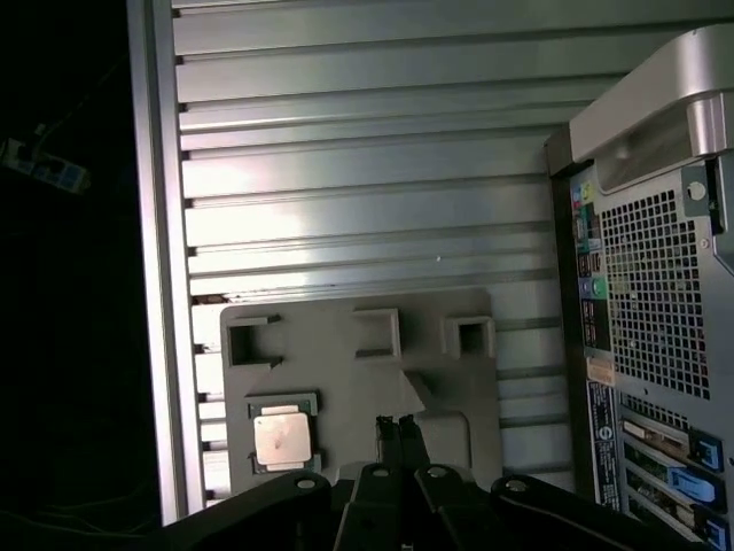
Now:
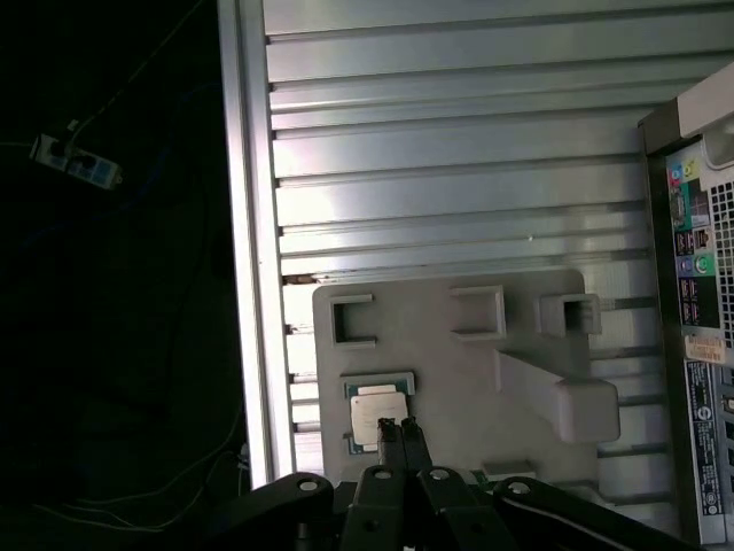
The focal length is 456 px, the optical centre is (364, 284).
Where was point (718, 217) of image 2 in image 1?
[607, 242]
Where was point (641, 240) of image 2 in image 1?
[547, 261]
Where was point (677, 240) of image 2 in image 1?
[579, 261]
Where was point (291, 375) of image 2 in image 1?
[203, 394]
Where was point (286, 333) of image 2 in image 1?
[195, 352]
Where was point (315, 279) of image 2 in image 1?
[227, 299]
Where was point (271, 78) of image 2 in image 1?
[181, 99]
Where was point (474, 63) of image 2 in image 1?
[384, 84]
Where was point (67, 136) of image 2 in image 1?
[34, 140]
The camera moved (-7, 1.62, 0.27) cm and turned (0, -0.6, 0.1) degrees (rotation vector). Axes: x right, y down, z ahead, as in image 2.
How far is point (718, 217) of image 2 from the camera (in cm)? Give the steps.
In image 1: (607, 242)
Lens distortion: small
With the camera's turn undone = (607, 242) rotated by (0, 0.6, -0.1) degrees = (613, 241)
Disparity in x = 613 − 718 = -105 px
Pixels from centre = 613 − 364 = 249 px
Depth = (focal length × move right − pixels from centre × move ahead) / disparity = (456 × (-7) − 249 × 0.27) / (-105) = (-3192 − 67.23) / (-105) = -3259.23 / (-105) = 31.0 cm
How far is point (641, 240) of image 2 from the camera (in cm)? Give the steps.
In image 1: (547, 261)
Lens distortion: small
With the camera's turn undone = (547, 261) rotated by (0, 0.6, -0.1) degrees = (553, 261)
Disparity in x = 553 − 641 = -88 px
Pixels from centre = 553 − 364 = 189 px
Depth = (focal length × move right − pixels from centre × move ahead) / disparity = (456 × (-7) − 189 × 0.27) / (-88) = (-3192 − 51.03) / (-88) = -3243.03 / (-88) = 36.9 cm
